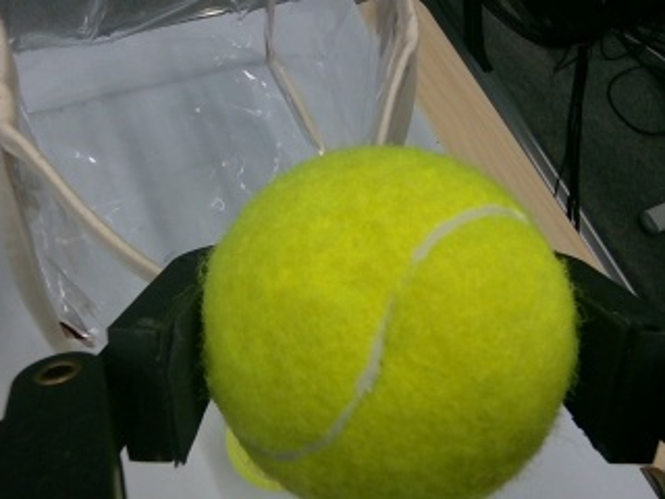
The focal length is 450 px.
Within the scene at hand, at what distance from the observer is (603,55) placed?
1.500m

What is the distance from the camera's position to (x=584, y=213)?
1244 mm

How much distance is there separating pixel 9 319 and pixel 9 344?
1.7cm

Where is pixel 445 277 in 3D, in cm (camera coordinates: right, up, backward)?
(1.5, -0.4, -6.1)

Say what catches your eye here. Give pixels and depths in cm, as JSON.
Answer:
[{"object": "yellow tennis ball", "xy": [389, 327], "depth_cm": 5.9}]

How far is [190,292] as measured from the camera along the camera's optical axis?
0.079m

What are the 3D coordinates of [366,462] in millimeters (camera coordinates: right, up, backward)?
(5, -29, -60)

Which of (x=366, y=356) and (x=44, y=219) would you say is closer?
(x=366, y=356)

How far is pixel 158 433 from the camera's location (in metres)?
0.070

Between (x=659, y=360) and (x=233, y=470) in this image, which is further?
(x=233, y=470)

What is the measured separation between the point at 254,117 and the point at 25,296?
0.245m

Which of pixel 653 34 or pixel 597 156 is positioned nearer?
pixel 597 156

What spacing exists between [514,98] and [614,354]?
1.471 m

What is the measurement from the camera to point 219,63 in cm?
41.3

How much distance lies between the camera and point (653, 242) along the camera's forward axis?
124.1 cm

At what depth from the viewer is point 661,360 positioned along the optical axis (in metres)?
0.068

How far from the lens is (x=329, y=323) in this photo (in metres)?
0.060
